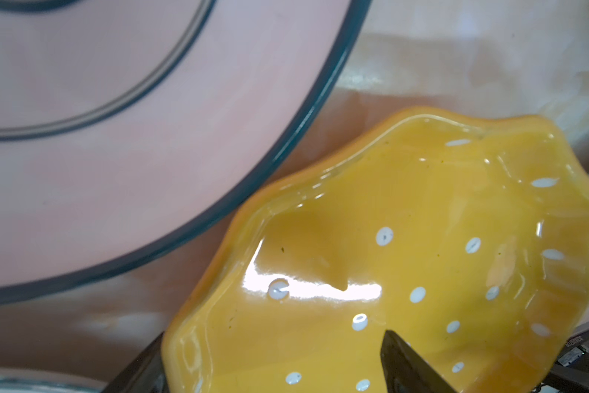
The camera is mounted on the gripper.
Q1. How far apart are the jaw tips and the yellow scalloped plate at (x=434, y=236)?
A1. 8.2 cm from the fingertips.

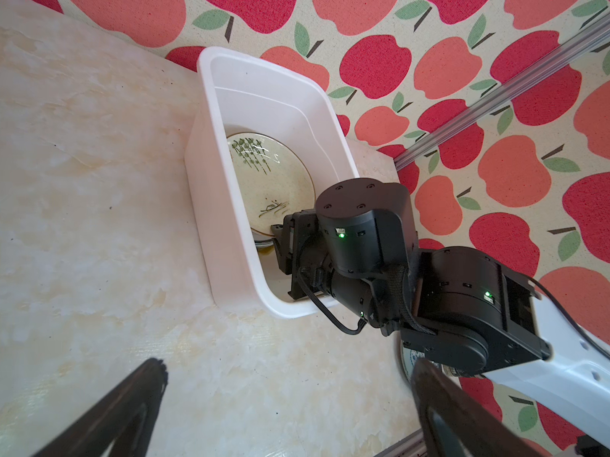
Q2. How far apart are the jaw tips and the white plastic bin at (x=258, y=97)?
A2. 40.5 cm from the fingertips.

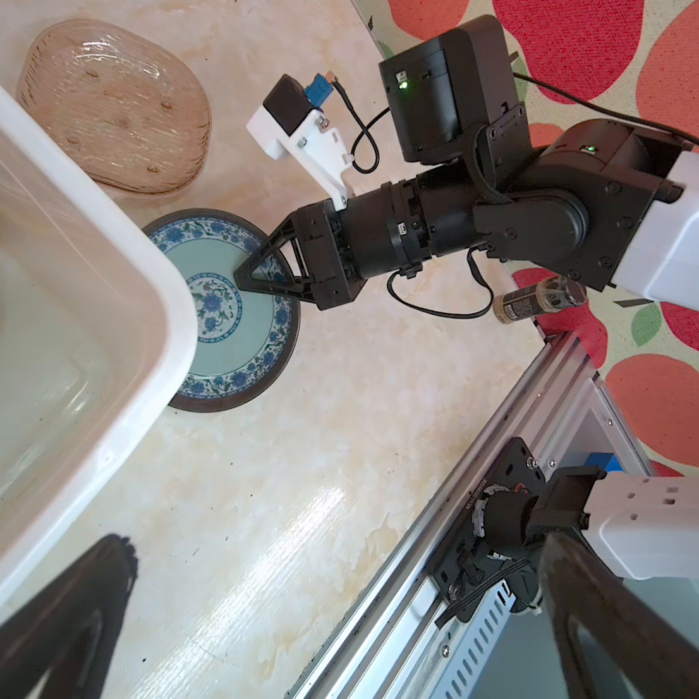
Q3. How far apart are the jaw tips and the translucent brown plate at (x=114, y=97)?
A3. 42.2 cm from the fingertips.

